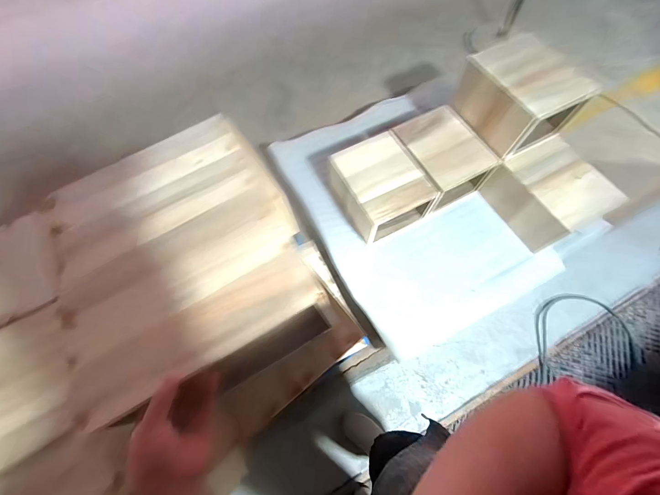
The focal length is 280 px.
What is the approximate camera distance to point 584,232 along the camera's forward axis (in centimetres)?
118.7

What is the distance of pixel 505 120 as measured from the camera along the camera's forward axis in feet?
3.518

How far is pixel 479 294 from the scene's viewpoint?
1.213m

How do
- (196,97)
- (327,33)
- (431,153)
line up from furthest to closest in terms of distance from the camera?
1. (327,33)
2. (196,97)
3. (431,153)

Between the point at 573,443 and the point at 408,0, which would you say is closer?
the point at 573,443

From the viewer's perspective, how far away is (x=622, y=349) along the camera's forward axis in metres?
1.195

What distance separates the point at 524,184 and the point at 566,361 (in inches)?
30.23

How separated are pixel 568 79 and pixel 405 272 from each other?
93.5 centimetres

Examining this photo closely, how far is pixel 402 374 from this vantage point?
3.863 ft

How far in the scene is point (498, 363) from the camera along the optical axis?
1181 mm

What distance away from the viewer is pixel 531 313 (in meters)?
1.219

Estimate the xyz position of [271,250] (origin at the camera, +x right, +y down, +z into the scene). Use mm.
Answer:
(-78, 5, 376)

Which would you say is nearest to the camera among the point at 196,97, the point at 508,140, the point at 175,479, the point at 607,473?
the point at 607,473

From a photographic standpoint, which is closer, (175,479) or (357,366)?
(175,479)

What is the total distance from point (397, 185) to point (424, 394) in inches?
33.89

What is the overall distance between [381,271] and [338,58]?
1.865 meters

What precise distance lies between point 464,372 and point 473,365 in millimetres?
52

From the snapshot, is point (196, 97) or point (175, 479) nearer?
point (175, 479)

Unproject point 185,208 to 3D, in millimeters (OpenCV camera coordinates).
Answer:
(-218, -58, 423)

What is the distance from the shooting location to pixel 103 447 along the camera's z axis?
394 millimetres

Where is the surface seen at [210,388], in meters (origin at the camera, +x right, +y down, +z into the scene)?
(-0.141, 0.166, 0.332)

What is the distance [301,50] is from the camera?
83.08 inches

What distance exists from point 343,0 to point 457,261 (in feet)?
7.360
